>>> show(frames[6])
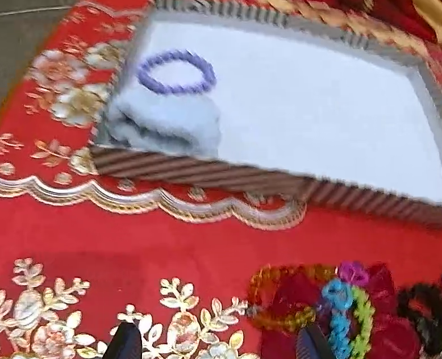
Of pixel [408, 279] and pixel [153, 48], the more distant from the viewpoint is pixel [153, 48].
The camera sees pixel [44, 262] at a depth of 21.0 cm.
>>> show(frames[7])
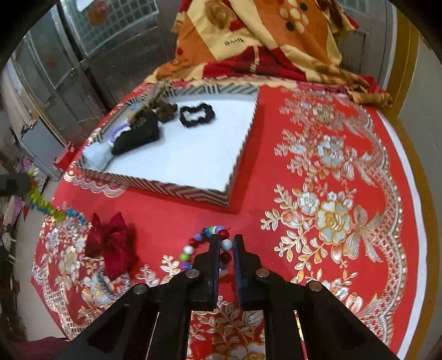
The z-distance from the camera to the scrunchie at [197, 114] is 29.1 cm.
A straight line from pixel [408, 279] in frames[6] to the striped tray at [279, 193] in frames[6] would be 12.5 cm long.
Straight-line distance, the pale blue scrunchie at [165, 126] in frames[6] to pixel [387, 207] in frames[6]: 17.6 cm.
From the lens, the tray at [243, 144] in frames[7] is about 19.0 cm away.
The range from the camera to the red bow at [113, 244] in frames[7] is 16.9 cm.
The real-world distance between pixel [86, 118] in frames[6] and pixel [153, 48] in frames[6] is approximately 11.3 cm.
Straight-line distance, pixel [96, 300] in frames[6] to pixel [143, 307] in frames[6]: 3.1 cm.
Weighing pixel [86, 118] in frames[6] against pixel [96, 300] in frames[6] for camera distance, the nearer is pixel [96, 300] in frames[6].
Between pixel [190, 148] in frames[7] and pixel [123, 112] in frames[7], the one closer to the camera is pixel [190, 148] in frames[7].
